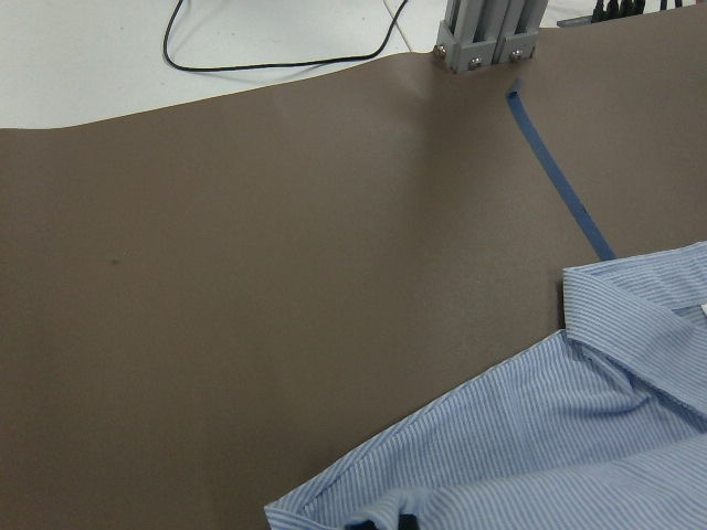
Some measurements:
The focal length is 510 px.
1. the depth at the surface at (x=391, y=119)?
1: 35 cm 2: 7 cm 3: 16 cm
1
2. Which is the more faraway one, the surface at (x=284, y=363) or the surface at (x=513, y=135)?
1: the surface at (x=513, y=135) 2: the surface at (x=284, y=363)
1
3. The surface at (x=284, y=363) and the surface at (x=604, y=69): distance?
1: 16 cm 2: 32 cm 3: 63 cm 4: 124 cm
2
